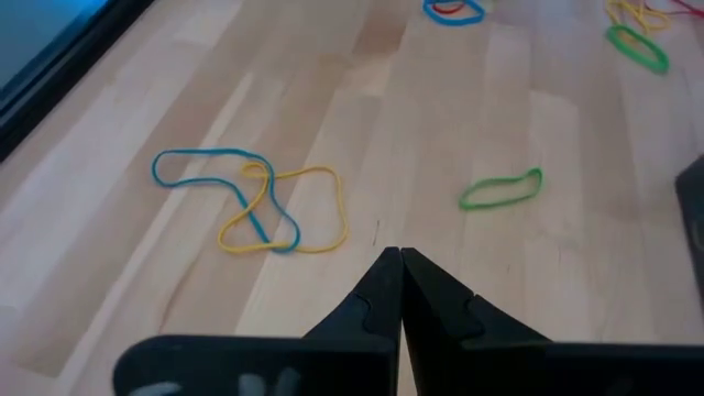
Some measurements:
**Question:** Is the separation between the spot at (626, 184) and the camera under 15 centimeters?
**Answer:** Nope

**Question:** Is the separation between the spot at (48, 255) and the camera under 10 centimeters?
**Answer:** Nope

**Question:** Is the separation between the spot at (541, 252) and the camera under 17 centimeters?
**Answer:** Nope

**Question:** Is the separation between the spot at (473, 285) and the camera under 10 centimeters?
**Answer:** Nope

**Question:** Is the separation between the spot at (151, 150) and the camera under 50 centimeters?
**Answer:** Yep

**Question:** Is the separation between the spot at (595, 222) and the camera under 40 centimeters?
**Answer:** Yep

